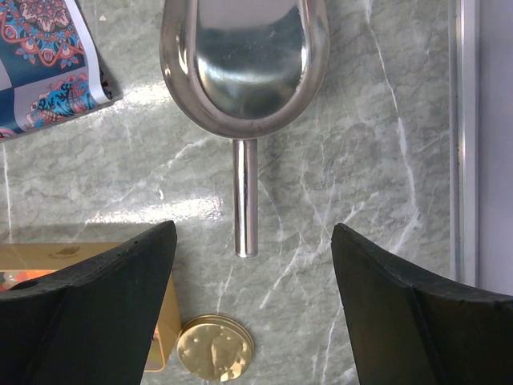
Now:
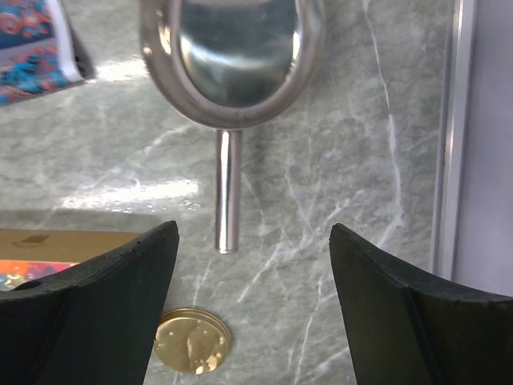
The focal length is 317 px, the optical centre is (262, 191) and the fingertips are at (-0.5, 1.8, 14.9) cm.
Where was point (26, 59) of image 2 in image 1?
[60, 87]
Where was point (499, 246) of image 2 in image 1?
out of view
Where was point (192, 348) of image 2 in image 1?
[216, 355]
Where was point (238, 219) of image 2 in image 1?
[256, 225]
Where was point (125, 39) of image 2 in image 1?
[148, 63]
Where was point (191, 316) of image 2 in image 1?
[214, 322]
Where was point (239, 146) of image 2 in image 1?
[254, 154]
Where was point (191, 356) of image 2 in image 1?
[215, 363]
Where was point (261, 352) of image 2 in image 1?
[285, 359]
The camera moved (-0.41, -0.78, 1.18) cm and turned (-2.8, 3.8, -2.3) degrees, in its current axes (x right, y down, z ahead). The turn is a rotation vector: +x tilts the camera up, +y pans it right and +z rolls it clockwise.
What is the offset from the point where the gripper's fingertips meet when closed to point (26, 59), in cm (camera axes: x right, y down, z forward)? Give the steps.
In image 1: (60, 87)
Lens distortion: small
With the camera's turn undone = (60, 87) rotated by (2.8, -3.8, 2.3) degrees = (30, 55)
Disparity in x = 30 - 26 = 4 px, too small to triangulate
Depth by eye: about 23.4 cm
Right of the camera: about -17.7 cm
Down from the camera: about -9.8 cm
Offset = (right, down, depth) - fingertips = (-17.7, -9.8, 23.4) - (-0.5, 1.8, 14.9) = (-17.2, -11.6, 8.5) cm
Would the fingertips close on that exact spot? no
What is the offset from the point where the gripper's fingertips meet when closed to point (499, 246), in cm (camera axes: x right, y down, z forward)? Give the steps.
In image 1: out of view, so can't triangulate
Depth by eye: about 27.7 cm
Right of the camera: about 21.1 cm
Down from the camera: about 4.9 cm
Offset = (right, down, depth) - fingertips = (21.1, 4.9, 27.7) - (-0.5, 1.8, 14.9) = (21.6, 3.1, 12.8) cm
Would the fingertips close on that exact spot? no
